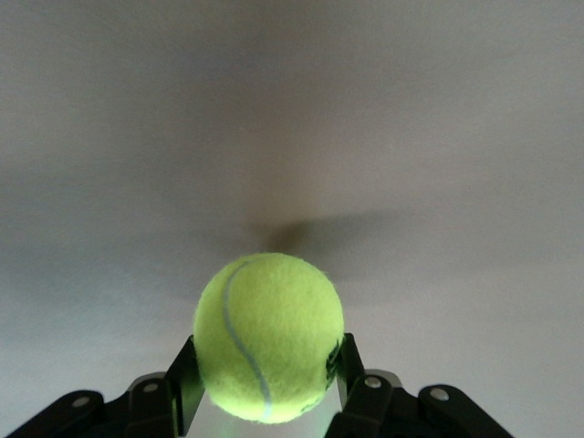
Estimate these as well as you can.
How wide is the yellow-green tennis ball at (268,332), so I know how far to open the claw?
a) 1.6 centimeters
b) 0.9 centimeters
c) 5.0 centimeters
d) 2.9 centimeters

c) 5.0 centimeters

